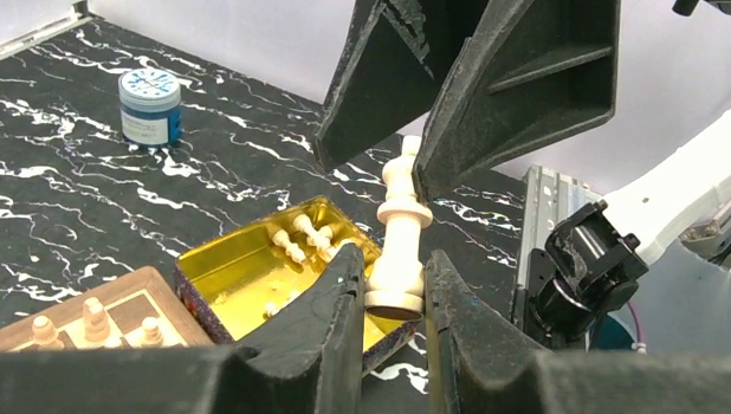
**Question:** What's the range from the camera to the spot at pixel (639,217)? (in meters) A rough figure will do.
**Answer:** 0.44 meters from the camera.

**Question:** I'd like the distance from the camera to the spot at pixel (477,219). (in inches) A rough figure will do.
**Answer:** The camera is 26 inches from the spot at pixel (477,219).

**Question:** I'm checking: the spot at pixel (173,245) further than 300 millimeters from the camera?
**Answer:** Yes

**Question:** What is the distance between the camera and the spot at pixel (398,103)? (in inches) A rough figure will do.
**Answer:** About 8 inches.

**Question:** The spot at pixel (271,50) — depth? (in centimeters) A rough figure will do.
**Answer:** Depth: 78 centimeters.

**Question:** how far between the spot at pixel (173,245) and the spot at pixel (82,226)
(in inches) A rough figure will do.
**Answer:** About 3 inches.

